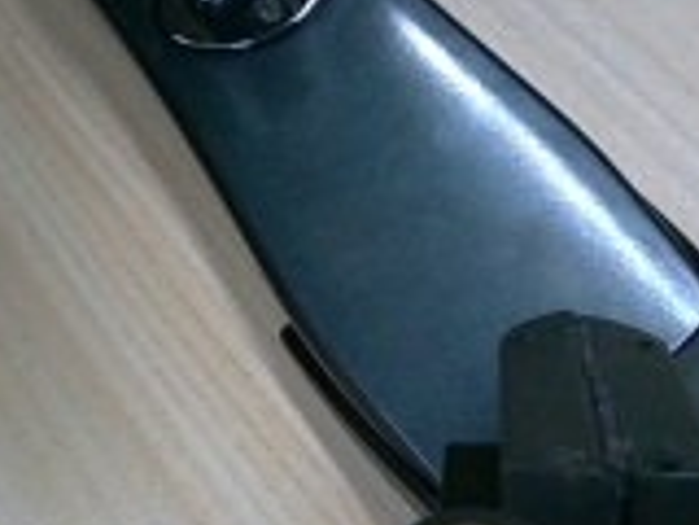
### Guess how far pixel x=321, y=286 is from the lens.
about 129mm

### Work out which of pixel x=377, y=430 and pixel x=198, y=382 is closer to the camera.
pixel x=377, y=430

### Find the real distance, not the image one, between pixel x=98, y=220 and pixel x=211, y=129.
about 26mm

